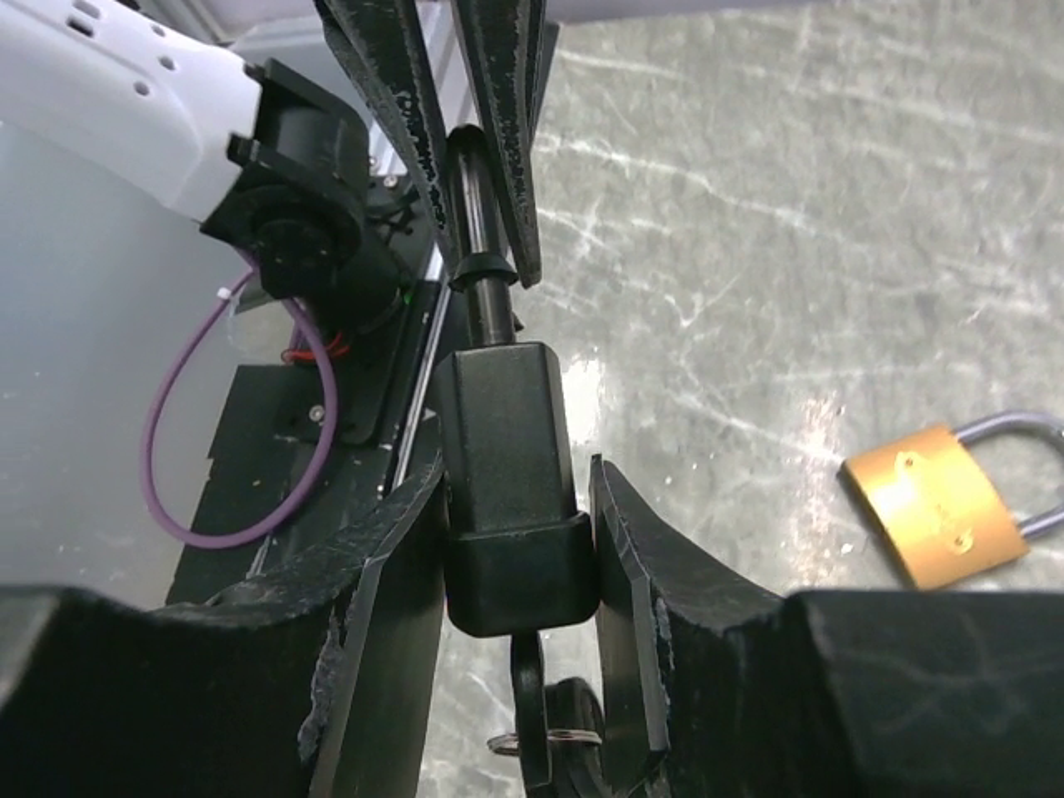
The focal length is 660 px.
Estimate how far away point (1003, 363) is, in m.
0.33
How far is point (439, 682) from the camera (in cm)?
32.7
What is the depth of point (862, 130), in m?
0.40
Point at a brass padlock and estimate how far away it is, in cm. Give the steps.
Pixel: (931, 506)
Endpoints: (943, 426), (995, 565)
Size in pixels = √((995 − 943)² + (565 − 426)²) = 148 px
Physical size ≈ 6.4 cm
Distance = focal length × physical size / size in pixels = 660 × 6.4 / 148 = 28.5 cm
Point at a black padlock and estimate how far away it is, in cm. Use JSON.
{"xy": [507, 464], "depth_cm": 11.1}
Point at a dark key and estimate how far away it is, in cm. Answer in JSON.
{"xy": [531, 715], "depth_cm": 11.2}
